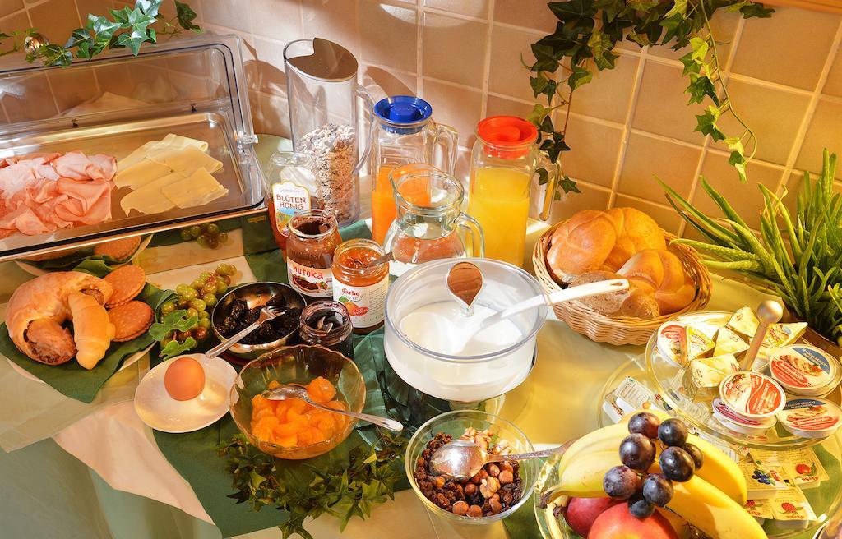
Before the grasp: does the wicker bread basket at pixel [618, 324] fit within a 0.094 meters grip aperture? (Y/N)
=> N
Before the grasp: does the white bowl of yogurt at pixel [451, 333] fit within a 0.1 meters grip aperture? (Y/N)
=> N
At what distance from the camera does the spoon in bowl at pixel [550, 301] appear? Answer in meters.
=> around 1.24 meters
